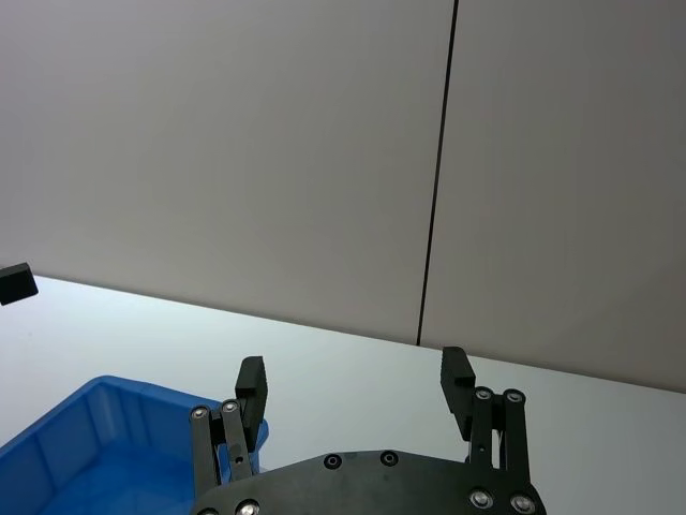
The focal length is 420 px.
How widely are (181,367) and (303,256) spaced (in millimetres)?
207

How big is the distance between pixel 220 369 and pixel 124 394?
145mm

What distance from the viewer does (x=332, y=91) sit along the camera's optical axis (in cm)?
48.0

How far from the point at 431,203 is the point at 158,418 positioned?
0.36 meters

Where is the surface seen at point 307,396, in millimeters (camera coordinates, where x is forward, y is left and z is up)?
(473, 39, -155)

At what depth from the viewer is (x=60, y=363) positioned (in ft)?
1.70

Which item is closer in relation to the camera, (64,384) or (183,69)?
(64,384)

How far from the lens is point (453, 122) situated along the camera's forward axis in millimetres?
453

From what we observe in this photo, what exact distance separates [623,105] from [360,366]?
1.287ft

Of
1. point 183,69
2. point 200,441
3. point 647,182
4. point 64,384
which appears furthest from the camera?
point 183,69

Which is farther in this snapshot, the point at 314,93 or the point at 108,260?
the point at 108,260

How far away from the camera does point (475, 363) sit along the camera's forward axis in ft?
1.75

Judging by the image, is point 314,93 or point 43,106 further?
point 43,106

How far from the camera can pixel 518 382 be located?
50.0cm

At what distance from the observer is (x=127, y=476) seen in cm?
36.9

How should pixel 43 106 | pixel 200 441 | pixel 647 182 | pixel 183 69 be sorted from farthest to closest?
pixel 43 106
pixel 183 69
pixel 647 182
pixel 200 441

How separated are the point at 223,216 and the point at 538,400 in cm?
45.9

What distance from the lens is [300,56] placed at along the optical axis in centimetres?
47.7

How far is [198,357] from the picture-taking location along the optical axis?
1.749 ft

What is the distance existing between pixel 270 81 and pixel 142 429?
39.8 cm

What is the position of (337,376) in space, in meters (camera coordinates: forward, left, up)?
(0.507, 0.006, -0.142)

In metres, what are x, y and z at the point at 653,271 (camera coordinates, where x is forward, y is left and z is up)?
(0.445, -0.331, -0.015)

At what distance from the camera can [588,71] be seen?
39.8 centimetres
